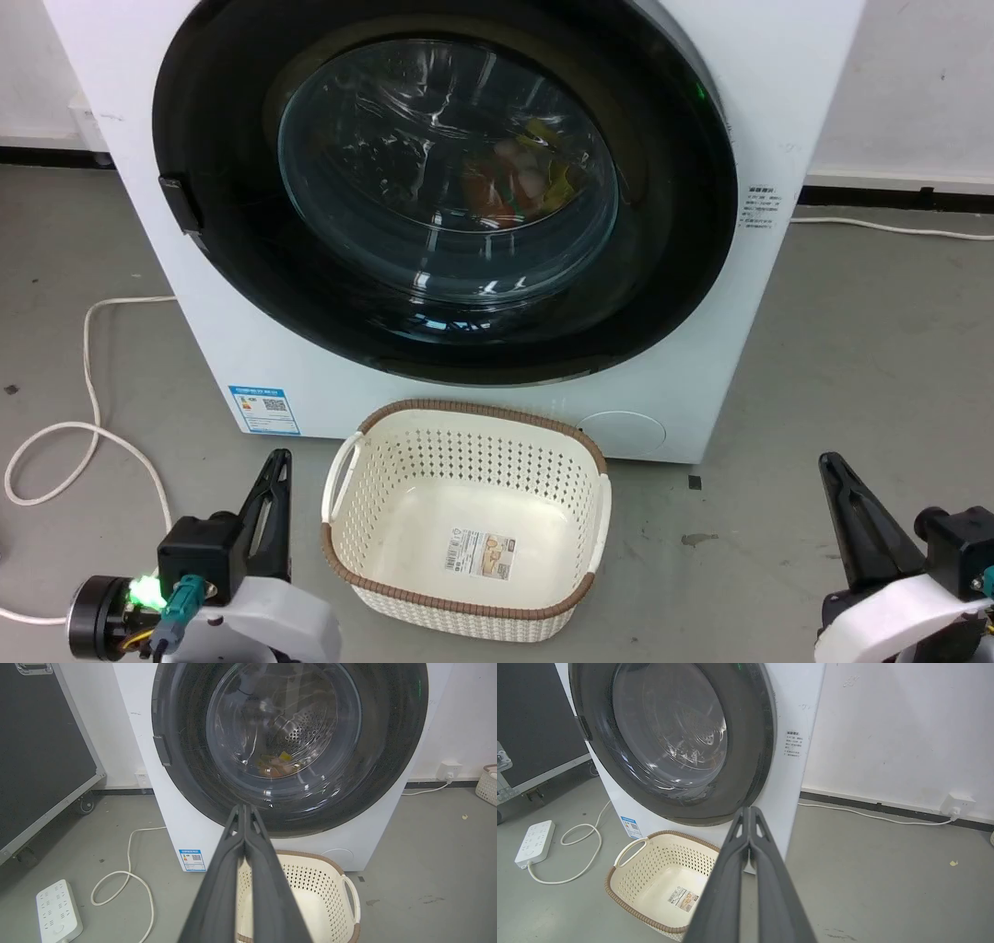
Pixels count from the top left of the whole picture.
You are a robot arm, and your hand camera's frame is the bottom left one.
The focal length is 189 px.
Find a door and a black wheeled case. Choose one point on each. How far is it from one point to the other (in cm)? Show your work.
Door: pixel (388, 760), depth ≈ 35.5 cm
Black wheeled case: pixel (39, 760), depth ≈ 71.2 cm
Offset in the image plane ≈ 110.9 cm
Depth offset = 71.2 - 35.5 = 35.7 cm
Distance = √(offset in the image plane² + depth offset²) = √(110.9² + 35.7²) = 116.5 cm
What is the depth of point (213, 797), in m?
0.43
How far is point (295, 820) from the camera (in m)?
0.44
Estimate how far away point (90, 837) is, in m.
0.86
